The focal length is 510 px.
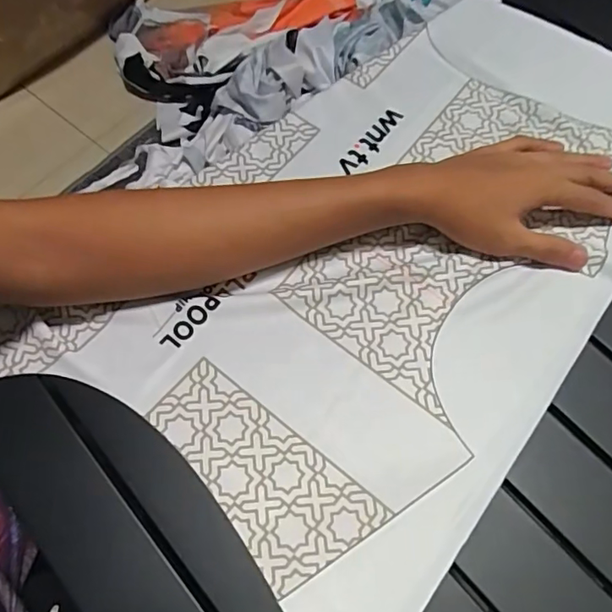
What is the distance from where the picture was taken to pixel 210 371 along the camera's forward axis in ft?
1.073

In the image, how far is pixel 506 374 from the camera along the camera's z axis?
33.1 cm

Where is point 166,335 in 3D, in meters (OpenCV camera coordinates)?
(-0.094, 0.020, 0.338)

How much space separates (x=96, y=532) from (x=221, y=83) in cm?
89.6

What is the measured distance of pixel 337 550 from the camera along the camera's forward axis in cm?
28.2

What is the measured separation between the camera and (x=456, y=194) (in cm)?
33.7

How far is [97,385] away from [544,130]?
388 millimetres

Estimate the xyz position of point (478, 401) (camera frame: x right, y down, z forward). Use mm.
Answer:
(109, 61, 322)

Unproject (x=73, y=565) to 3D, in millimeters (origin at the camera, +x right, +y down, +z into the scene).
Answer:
(-134, 150, 280)

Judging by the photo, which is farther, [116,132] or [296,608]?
[116,132]

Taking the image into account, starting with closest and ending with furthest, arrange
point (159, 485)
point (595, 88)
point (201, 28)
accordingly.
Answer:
point (159, 485)
point (595, 88)
point (201, 28)

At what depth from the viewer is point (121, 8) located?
1.173 metres

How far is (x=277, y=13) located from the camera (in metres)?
1.128

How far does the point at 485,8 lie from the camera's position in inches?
19.26

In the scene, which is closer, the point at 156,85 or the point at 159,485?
the point at 159,485

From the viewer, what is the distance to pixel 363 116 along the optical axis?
1.376ft

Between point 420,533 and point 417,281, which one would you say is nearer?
point 420,533

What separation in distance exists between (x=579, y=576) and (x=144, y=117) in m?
1.009

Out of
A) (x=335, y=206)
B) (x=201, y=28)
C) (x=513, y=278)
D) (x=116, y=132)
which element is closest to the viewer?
(x=335, y=206)

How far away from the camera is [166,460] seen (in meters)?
0.302

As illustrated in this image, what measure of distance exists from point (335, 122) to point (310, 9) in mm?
850

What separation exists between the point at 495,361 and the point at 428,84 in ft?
0.800

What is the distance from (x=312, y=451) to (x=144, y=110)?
91.7cm
